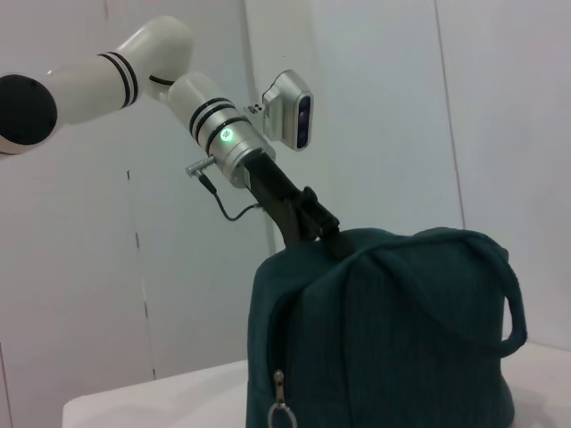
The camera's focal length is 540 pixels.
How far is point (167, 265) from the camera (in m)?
1.405
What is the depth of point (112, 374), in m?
1.376
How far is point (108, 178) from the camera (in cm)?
138.9
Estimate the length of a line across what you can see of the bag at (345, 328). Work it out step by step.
Physical span ≈ 19.9 cm
Edges: (248, 328), (525, 328)
Span in pixels = 525 − 248 = 277 px
